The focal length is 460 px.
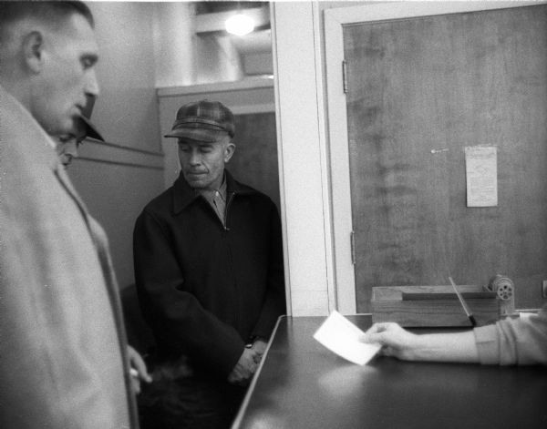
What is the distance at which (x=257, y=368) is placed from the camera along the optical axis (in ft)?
3.54

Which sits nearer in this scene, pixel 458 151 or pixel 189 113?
pixel 189 113

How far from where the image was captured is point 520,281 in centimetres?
200

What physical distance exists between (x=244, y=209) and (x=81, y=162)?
44 cm

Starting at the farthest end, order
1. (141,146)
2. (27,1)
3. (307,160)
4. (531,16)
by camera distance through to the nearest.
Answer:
(531,16)
(307,160)
(141,146)
(27,1)

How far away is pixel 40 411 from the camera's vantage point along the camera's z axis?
61 centimetres

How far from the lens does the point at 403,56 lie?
2025 millimetres

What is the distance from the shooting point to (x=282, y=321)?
1409 millimetres

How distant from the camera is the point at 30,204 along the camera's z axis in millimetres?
612

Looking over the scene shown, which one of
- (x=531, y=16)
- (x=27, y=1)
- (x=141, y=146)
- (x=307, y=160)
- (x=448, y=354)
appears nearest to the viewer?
(x=27, y=1)

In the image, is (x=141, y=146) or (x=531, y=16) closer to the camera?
(x=141, y=146)

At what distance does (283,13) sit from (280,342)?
93cm

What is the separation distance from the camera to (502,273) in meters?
1.98

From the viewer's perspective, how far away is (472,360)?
1044 mm

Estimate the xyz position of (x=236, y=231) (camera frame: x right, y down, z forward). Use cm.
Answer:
(-8, 4, 100)

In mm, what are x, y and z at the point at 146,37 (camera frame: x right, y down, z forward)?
(-236, -328, 851)

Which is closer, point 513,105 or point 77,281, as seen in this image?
point 77,281

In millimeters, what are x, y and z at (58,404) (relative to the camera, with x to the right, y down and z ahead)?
(-288, 256, 616)

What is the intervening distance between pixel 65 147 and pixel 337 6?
5.86 ft

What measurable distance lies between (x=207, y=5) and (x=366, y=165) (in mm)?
1264

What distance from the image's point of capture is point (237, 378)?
3.32ft

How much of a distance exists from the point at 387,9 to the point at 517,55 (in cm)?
58

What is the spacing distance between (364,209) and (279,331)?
930 millimetres
